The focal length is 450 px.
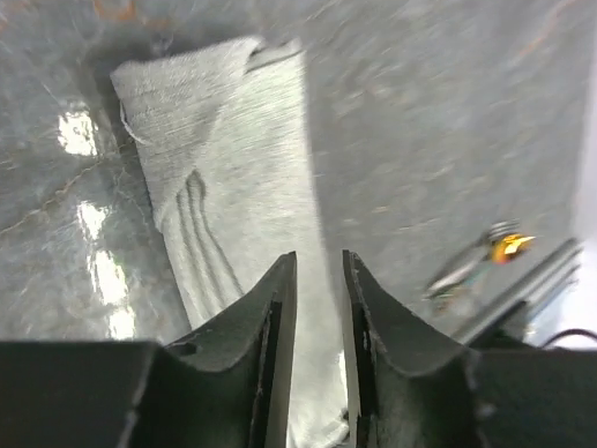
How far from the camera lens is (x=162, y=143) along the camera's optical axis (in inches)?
7.49

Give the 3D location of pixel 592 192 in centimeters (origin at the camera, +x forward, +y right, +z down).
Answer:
(65.2, 44.4, -4.8)

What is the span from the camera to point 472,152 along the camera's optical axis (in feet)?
1.331

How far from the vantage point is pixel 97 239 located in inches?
8.04

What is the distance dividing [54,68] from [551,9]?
481 mm

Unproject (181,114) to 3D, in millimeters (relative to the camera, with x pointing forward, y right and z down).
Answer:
(185, -47, -45)

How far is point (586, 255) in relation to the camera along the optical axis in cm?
70.1

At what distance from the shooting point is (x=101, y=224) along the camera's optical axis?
0.204m

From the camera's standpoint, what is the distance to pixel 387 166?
0.328 meters

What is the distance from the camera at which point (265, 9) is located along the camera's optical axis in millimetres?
230

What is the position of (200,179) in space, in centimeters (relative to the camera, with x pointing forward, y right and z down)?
(21.1, -4.5, -2.1)

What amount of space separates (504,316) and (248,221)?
0.430m

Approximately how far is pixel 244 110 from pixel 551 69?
1.400ft

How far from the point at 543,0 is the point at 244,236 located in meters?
0.410

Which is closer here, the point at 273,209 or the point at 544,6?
the point at 273,209

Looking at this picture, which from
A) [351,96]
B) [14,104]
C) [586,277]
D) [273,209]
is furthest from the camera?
[586,277]

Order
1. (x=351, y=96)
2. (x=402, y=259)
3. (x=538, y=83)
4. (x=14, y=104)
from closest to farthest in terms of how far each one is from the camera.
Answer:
(x=14, y=104)
(x=351, y=96)
(x=402, y=259)
(x=538, y=83)

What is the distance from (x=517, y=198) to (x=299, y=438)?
1.203 feet

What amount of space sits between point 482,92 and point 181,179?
306 mm

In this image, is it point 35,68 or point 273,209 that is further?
point 273,209

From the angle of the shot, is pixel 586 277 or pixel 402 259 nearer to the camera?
pixel 402 259

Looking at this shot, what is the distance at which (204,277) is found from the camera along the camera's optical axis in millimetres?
230

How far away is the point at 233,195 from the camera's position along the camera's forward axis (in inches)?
8.99
